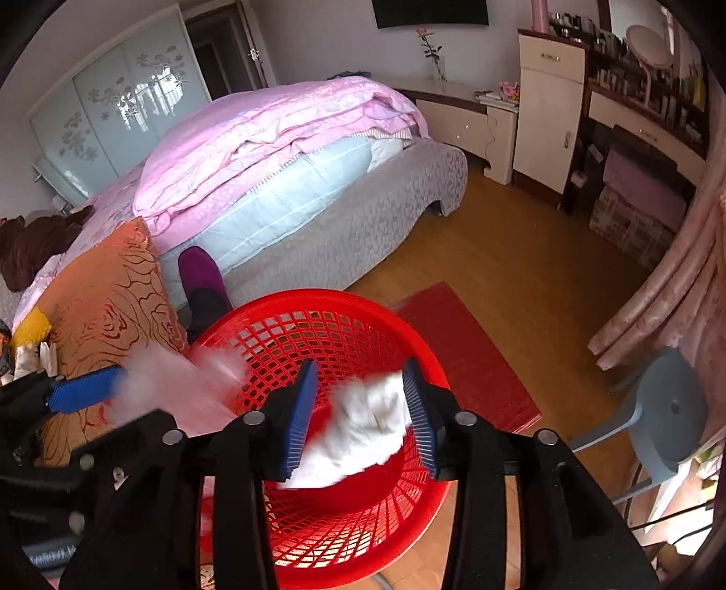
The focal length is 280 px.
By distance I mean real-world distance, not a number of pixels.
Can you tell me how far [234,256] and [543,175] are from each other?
49.92 inches

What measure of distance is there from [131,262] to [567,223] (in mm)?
1400

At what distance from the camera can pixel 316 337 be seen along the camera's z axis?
0.224m

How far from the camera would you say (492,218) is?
102.5 centimetres

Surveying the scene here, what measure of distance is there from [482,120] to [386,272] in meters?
0.882

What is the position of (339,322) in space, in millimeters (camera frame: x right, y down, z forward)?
(-16, 17, 209)

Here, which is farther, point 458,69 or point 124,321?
point 458,69

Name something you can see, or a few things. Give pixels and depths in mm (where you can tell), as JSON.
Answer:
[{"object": "orange cushion", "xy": [108, 299]}, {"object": "flat red mat", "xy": [472, 354], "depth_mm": 342}, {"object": "bed", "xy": [363, 218], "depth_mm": 774}, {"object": "grey-blue plastic stool", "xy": [671, 408]}]

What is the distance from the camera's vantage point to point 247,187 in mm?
623

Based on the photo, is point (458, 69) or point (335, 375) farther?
point (458, 69)

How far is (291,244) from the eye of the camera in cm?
72.3

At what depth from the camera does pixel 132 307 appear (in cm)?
22.8

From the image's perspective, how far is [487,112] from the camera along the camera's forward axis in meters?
0.968

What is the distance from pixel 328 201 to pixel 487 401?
660 mm

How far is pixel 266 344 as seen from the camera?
0.221 meters

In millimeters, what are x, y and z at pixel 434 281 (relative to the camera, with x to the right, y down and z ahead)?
(238, -55, 885)

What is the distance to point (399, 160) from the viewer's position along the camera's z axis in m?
0.830
